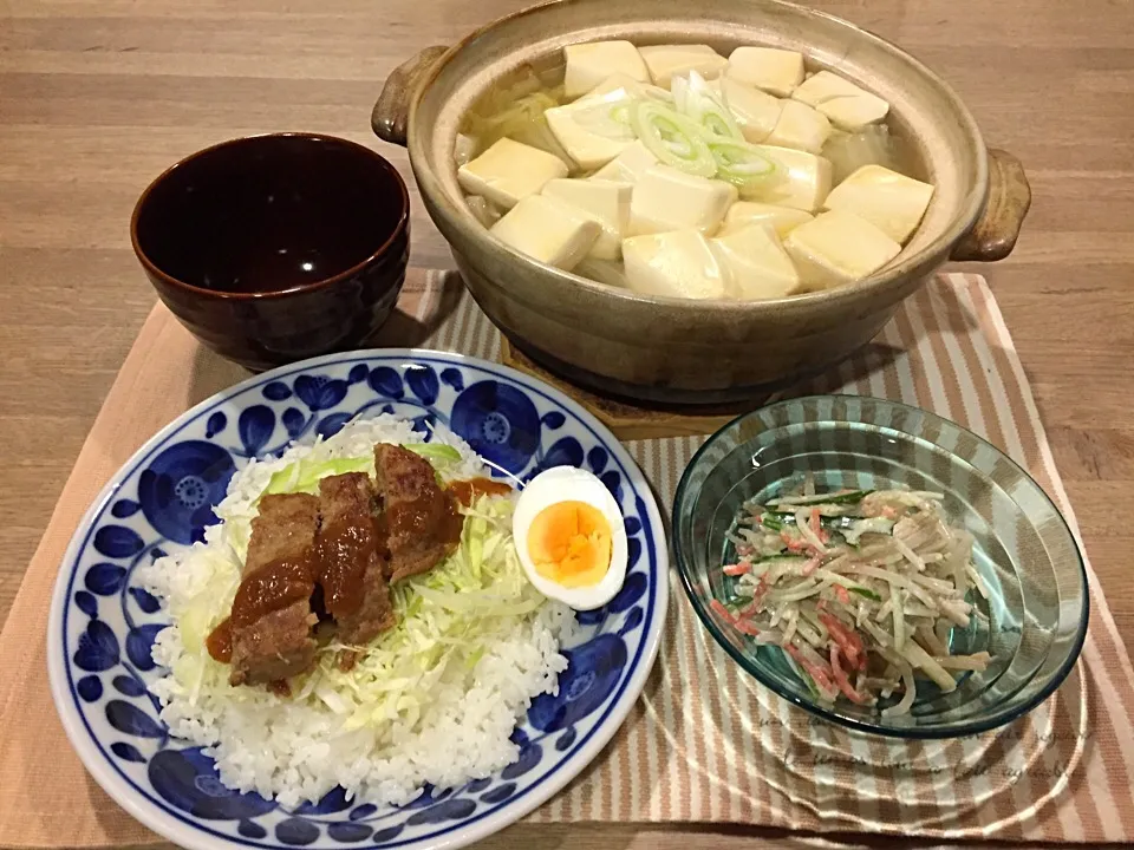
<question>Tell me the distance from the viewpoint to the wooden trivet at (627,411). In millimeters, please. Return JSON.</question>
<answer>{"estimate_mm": 467}</answer>
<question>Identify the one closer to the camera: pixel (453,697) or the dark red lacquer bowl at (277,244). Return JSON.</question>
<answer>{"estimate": "pixel (453,697)"}</answer>
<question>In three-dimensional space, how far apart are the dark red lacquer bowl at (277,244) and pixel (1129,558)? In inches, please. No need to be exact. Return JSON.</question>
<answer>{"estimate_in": 15}</answer>
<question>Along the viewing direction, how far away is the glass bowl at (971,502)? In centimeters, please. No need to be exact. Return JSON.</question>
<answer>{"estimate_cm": 43}</answer>
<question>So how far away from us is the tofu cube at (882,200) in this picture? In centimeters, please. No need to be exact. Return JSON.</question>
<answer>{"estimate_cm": 45}</answer>
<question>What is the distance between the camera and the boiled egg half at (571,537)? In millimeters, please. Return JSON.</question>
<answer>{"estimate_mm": 414}</answer>
